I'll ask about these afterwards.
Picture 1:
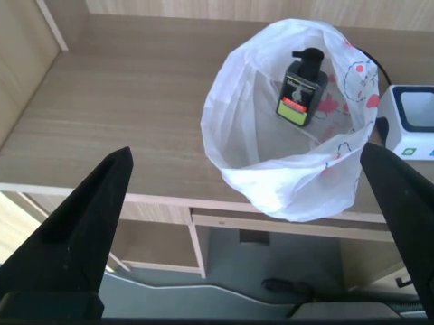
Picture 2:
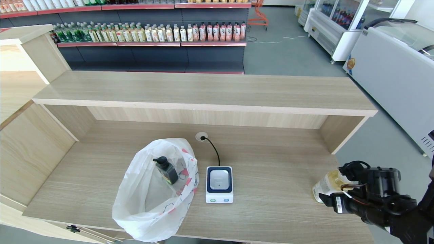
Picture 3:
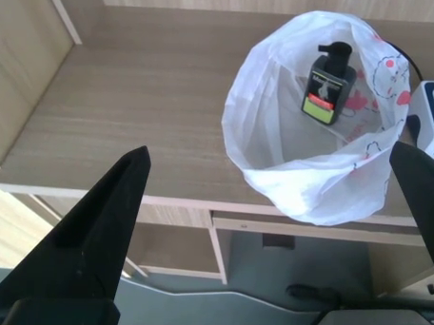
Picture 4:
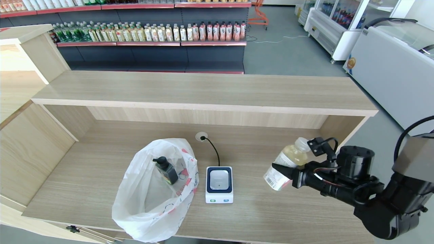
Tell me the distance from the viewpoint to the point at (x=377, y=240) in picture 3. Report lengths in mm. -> Estimated at 532 millimetres.
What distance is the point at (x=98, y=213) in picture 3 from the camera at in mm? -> I'd estimate 96 millimetres.
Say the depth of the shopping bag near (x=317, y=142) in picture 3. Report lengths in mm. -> Its depth is about 482 millimetres.
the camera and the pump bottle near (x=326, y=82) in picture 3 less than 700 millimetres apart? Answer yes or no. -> Yes
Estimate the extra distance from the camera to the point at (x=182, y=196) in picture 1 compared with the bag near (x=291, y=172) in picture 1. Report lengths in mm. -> Something like 64 millimetres.
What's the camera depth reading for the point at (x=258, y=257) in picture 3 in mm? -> Somewhere near 1062 millimetres.
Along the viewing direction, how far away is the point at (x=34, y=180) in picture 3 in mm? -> 470 millimetres, roughly.
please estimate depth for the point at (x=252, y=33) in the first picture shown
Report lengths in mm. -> It's roughly 659 millimetres from the lens.
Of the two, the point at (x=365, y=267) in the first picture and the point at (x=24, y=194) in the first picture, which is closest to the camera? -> Going with the point at (x=24, y=194) in the first picture.
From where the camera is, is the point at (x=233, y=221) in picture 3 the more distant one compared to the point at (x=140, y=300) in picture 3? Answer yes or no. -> No
